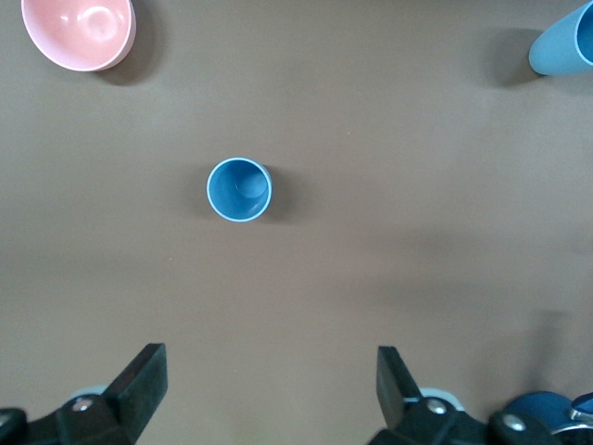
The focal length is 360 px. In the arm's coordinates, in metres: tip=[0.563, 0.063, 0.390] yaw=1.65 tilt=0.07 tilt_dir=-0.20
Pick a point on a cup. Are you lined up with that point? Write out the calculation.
Cup: pixel (239, 183)
Going straight down, the gripper lands at: (293, 216)
Offset right in the picture ≈ -0.080 m
Offset up in the picture ≈ 0.053 m
Picture right, in the arm's axes = (cos(yaw), sin(yaw)) = (cos(1.65), sin(1.65)) = (-0.079, 0.997)
Picture up, in the arm's axes = (-sin(yaw), cos(yaw)) = (-0.997, -0.079)
Move = offset right × picture right + offset up × picture up = -0.080 × (-0.079, 0.997) + 0.053 × (-0.997, -0.079) = (-0.047, -0.084) m
Goal = tip + move = (0.563, 0.063) + (-0.047, -0.084) = (0.516, -0.021) m
Length of the move = √((-0.047)² + (-0.084)²) = 0.096 m
Lined up (within 0.02 m)? 0.096 ≥ 0.02, so no
